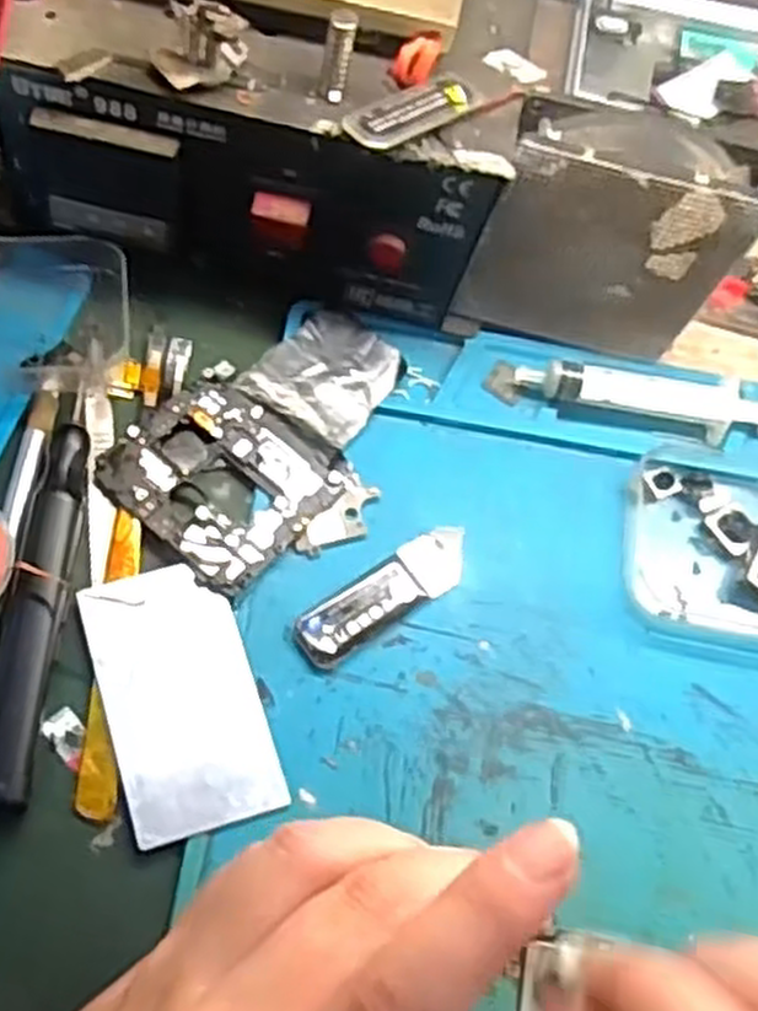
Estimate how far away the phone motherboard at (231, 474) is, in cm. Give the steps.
Edge pixels: (147, 414), (294, 549)
True span ≈ 6.7 cm
Span in pixels = √((294 - 147)² + (549 - 414)²) = 200 px
Focal length ≈ 970 px
Depth = focal length · true span / span in pixels = 970 · 6.7 / 200 = 32.5 cm
